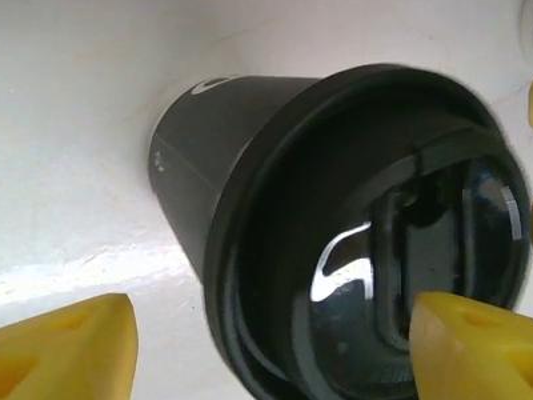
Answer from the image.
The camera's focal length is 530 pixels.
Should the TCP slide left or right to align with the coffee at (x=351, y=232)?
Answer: right
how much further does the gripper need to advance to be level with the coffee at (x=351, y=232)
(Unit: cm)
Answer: 1.2 centimetres
